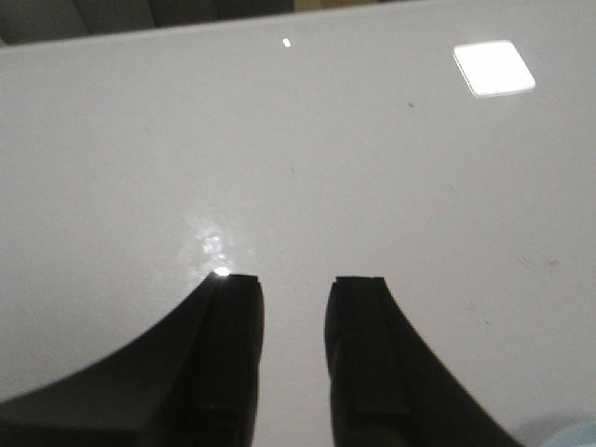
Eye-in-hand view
Point [192, 266] vs point [494, 414]: is the first one nearer the camera? No
Which of the two, point [413, 24] or point [24, 346], is further from the camera? Use a full sentence. Measured from the camera, the farther of point [413, 24] and point [24, 346] is point [413, 24].
Can you tell if point [481, 352] is closer to the camera than point [518, 227]? Yes
Compute the depth of point [332, 403] in camera coordinates. Use a full sentence. Along the camera's viewing axis, point [332, 403] is 8.9 centimetres out.
